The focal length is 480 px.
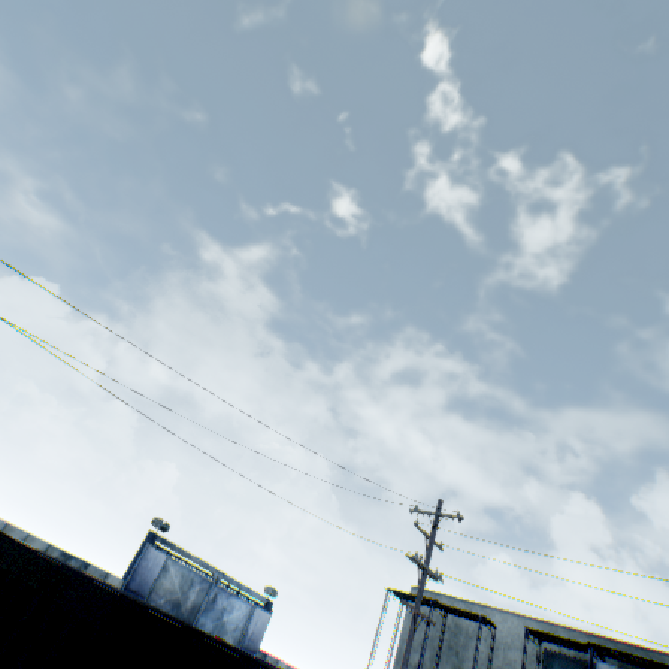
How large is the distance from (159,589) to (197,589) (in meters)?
2.73

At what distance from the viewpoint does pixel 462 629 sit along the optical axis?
3040 cm

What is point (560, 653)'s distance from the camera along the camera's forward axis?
27074mm

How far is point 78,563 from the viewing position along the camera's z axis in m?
26.3

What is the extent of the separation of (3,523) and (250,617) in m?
17.5

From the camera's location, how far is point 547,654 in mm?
27430

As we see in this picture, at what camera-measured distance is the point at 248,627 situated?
111 feet

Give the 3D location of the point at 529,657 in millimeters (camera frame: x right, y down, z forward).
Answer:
(10420, 16980, 27623)

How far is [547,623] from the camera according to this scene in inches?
1105

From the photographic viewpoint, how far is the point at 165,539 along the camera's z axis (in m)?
30.3

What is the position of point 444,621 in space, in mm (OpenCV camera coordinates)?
(6666, 17176, 31226)

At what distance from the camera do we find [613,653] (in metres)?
24.2

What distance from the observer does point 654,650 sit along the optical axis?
24843 millimetres

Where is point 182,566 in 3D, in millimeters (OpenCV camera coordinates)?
(-9351, 13838, 30806)
